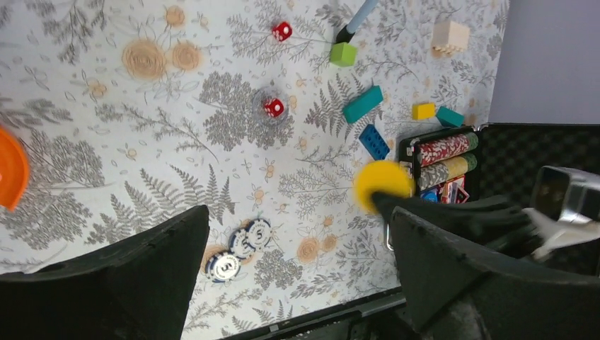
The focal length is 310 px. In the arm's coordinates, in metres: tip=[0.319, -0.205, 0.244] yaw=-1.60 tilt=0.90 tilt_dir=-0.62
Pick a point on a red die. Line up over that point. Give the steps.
Red die: at (281, 31)
Spot straight below the gripper: (178, 161)
Offset right in the image ~ 0.122 m
Offset up in the image ~ 0.151 m
Image right, in the arm's axes = (cos(yaw), sin(yaw)) = (cos(-1.60), sin(-1.60)) = (-0.029, -1.000)
Image up, in the arm's axes = (-sin(yaw), cos(yaw)) = (1.000, -0.029)
Move = offset right * image right + offset up * image up = 0.122 * (-0.029, -1.000) + 0.151 * (1.000, -0.029) = (0.147, -0.126) m
Target = tip + move = (0.319, -0.205) + (0.147, -0.126) = (0.466, -0.331) m
Distance to move = sqrt(0.147**2 + (-0.126)**2) = 0.194 m
Lined up before the move (within 0.02 m)? 0.194 >= 0.02, so no
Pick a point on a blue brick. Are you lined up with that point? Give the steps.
Blue brick: at (369, 137)
Spot straight below the gripper: (178, 161)
Offset right in the image ~ 0.289 m
Offset up in the image ~ 0.020 m
Image right, in the arm's axes = (cos(yaw), sin(yaw)) = (cos(-1.60), sin(-1.60)) = (-0.029, -1.000)
Image up, in the arm's axes = (-sin(yaw), cos(yaw)) = (1.000, -0.029)
Move = offset right * image right + offset up * image up = 0.289 * (-0.029, -1.000) + 0.020 * (1.000, -0.029) = (0.012, -0.290) m
Target = tip + move = (0.319, -0.205) + (0.012, -0.290) = (0.331, -0.495) m
Distance to move = sqrt(0.012**2 + (-0.290)**2) = 0.290 m
Lined up (within 0.02 m)? 0.290 >= 0.02, so no
